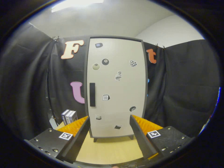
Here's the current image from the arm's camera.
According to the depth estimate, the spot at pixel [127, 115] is 40.8 centimeters from the camera.
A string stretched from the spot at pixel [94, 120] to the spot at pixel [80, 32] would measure 280.3 centimeters.
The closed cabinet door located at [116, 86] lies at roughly 39.4 centimeters from the camera.
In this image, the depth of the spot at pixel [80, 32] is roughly 181.0 centimeters.
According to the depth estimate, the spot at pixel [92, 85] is 37.7 centimeters from the camera.
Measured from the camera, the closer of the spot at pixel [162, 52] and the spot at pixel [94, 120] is the spot at pixel [94, 120].
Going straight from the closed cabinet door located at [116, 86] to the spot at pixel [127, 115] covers 20.9 centimeters.
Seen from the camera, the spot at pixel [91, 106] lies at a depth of 38.1 centimeters.
